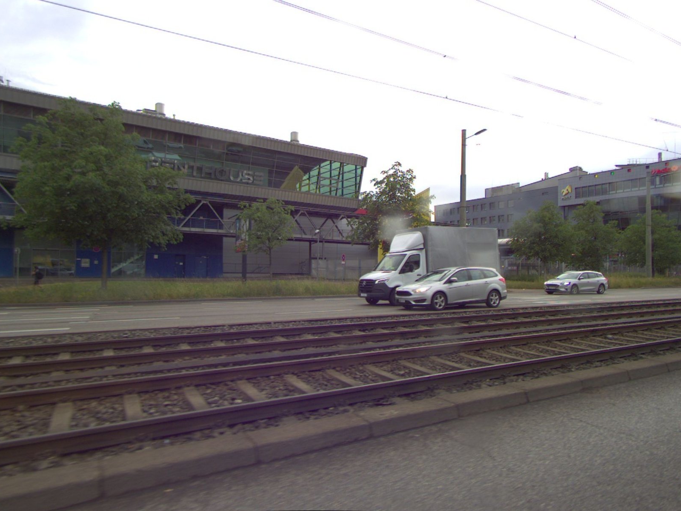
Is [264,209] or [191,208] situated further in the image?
[191,208]

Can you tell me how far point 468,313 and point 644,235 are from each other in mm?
43906

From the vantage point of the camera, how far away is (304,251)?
5521cm

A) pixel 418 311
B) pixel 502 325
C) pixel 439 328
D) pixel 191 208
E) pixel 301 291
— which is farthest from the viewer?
pixel 191 208

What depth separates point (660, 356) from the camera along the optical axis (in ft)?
20.4

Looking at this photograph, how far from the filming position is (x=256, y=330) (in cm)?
880

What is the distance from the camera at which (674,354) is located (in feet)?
21.1

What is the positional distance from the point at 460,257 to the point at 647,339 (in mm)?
11157

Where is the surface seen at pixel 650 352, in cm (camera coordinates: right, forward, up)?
(447, 629, -135)

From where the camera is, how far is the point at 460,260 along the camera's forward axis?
18.9m

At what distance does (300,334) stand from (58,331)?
4.80m

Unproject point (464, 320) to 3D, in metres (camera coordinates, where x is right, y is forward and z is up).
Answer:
(2.86, 9.93, -1.46)

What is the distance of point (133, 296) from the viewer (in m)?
20.5

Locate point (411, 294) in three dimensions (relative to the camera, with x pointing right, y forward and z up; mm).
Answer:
(2504, 15036, -1323)

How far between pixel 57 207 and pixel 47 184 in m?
1.08

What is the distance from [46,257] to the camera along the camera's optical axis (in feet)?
118

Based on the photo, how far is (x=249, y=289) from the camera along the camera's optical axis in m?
23.3

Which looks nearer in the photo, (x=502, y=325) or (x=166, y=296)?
(x=502, y=325)

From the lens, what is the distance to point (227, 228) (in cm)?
4218

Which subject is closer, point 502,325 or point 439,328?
point 439,328

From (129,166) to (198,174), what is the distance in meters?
24.2

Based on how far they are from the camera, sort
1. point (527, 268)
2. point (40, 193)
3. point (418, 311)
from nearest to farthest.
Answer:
point (418, 311), point (40, 193), point (527, 268)

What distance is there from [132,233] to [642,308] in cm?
2213
